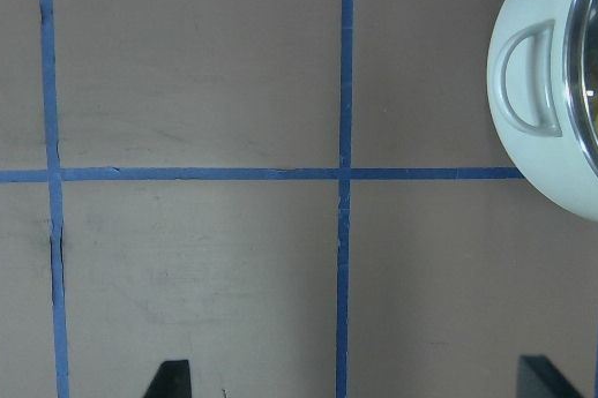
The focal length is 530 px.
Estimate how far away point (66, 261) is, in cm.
44.7
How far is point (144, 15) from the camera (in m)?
0.430
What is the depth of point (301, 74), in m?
0.443
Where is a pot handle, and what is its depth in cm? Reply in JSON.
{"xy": [539, 31], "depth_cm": 32.9}
